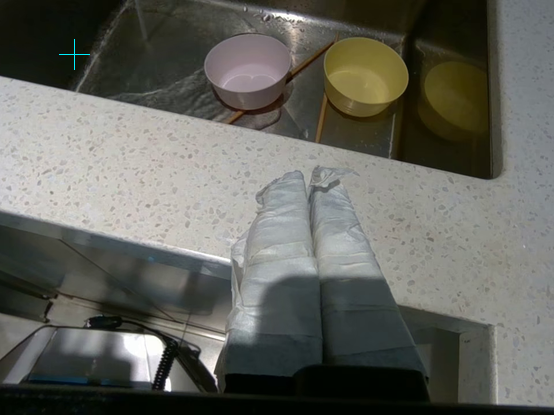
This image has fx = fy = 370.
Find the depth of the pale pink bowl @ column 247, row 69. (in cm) about 55.1 cm
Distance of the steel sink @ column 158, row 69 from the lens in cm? about 55.5 cm
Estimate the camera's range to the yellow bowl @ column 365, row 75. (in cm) about 55.7 cm
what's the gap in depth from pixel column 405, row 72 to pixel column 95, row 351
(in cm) about 19.7 cm
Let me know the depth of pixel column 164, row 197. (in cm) about 23.5 cm
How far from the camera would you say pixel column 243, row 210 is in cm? about 23.5 cm
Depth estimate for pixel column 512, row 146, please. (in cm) about 26.8 cm
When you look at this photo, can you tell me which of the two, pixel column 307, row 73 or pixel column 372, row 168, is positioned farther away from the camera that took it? pixel column 307, row 73
